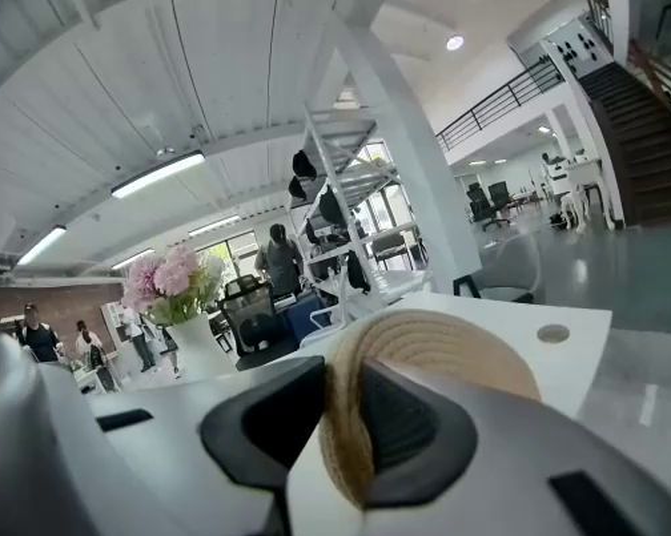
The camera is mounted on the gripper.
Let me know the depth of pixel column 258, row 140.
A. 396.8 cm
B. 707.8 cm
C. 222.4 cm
C
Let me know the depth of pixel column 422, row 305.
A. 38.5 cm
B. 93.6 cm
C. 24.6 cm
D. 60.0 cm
D
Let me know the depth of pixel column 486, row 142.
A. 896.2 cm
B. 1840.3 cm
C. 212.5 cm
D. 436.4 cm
D
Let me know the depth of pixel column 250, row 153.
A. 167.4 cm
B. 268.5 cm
B
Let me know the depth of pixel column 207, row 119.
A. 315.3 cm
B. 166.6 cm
B
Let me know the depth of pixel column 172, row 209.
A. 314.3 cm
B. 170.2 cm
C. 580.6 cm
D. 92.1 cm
A
